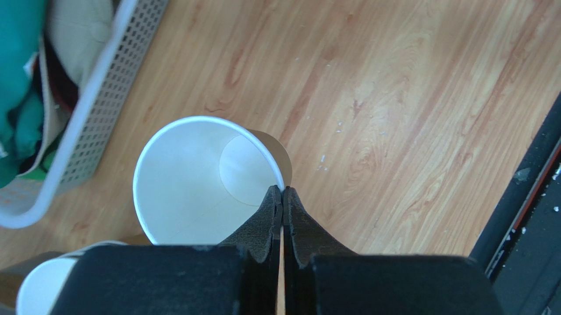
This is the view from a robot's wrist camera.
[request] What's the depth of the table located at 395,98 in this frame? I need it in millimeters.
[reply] 347 millimeters.
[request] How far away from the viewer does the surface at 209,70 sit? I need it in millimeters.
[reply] 366 millimeters.
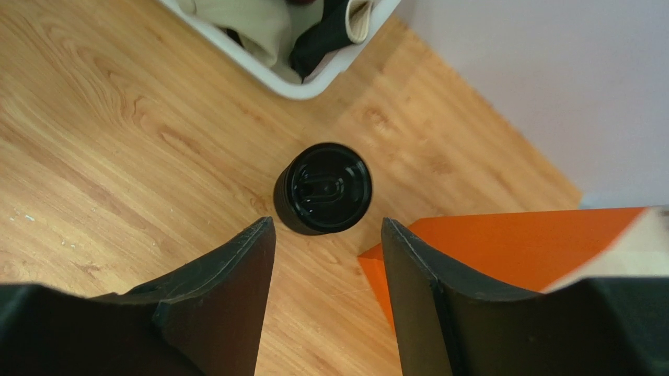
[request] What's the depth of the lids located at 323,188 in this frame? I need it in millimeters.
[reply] 349 millimeters.
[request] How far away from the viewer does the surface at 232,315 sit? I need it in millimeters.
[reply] 86 millimeters.
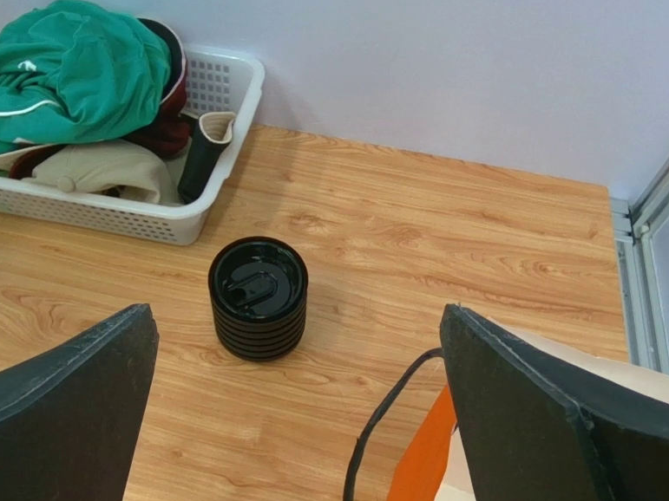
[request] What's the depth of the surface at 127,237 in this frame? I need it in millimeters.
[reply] 630 millimeters.
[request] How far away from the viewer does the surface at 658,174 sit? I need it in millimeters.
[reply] 699 millimeters.
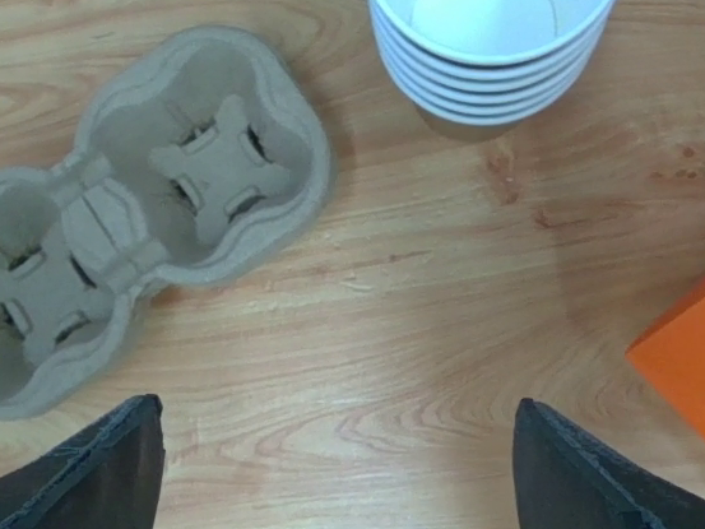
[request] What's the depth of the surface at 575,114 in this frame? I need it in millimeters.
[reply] 422 millimeters.
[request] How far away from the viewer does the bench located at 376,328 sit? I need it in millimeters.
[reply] 422 millimeters.
